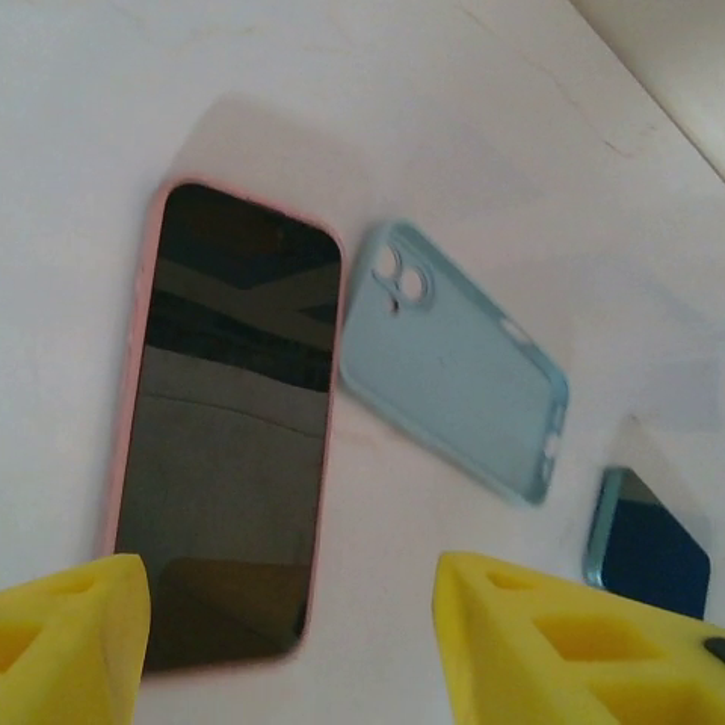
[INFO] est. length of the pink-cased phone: 144 mm.
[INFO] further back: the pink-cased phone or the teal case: The teal case.
